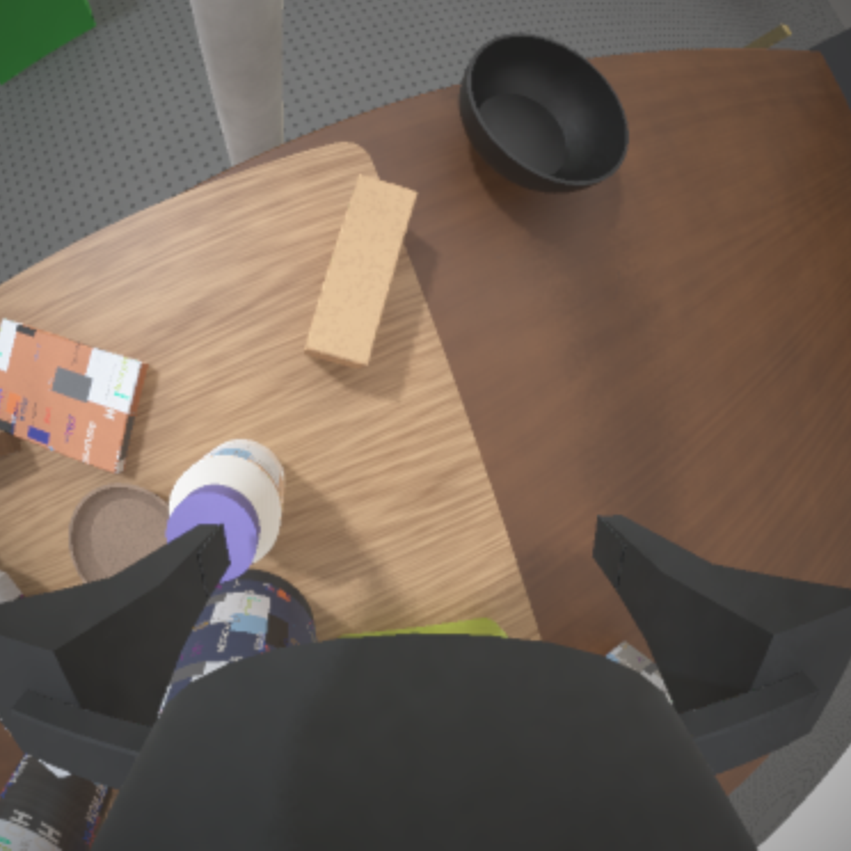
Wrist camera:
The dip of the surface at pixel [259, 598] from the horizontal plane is 90°.
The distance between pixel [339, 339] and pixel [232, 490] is 7.5 cm.
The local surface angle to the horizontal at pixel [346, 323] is 0°.
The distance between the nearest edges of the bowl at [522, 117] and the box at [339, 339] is 4.5 cm.
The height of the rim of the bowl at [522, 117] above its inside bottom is 3.8 cm.
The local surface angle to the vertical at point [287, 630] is 0°.
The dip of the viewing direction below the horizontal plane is 74°.
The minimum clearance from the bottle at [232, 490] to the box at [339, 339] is 4.8 cm.
